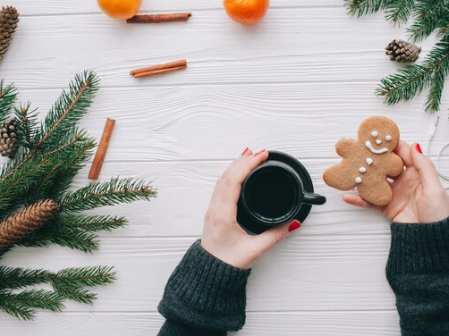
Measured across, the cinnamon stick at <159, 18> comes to 1.1cm.
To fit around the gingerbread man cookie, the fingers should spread 9.9cm.
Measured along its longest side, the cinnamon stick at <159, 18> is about 8.5cm.
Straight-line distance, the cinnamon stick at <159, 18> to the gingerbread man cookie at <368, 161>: 32.7cm.
